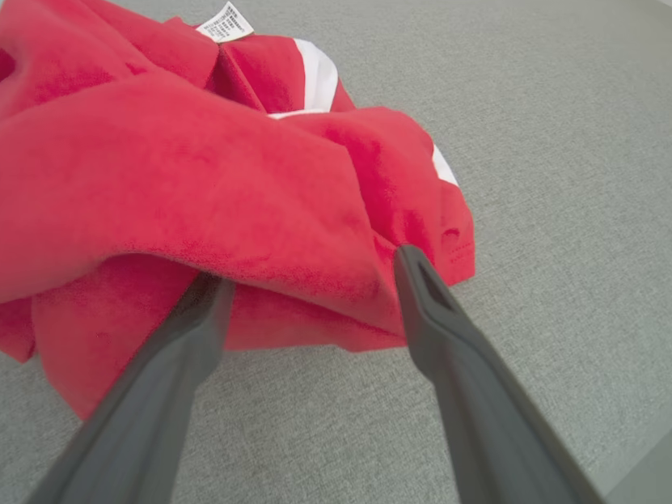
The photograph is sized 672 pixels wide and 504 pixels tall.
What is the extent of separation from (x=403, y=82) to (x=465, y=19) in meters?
0.179

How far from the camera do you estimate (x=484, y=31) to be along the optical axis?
47.2 centimetres

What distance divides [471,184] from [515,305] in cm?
9.6

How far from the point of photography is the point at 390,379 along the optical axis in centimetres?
21.3

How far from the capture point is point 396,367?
0.710ft

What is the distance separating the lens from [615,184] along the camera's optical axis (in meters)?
0.347

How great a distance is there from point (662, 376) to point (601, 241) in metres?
0.098

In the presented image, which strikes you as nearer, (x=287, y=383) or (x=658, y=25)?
(x=287, y=383)

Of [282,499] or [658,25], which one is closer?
[282,499]

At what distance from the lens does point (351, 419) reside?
0.656 ft

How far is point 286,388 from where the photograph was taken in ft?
0.665

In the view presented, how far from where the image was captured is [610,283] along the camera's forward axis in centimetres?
28.4

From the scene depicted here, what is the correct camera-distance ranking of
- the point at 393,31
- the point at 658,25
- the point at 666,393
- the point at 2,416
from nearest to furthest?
the point at 2,416, the point at 666,393, the point at 393,31, the point at 658,25

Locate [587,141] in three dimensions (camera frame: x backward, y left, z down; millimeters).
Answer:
(-376, -217, -96)

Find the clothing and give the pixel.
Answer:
[163, 174]

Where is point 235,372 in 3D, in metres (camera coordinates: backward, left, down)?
(-0.203, 0.053, 0.063)

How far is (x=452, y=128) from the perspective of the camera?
34.1 centimetres

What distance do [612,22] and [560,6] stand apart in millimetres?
71
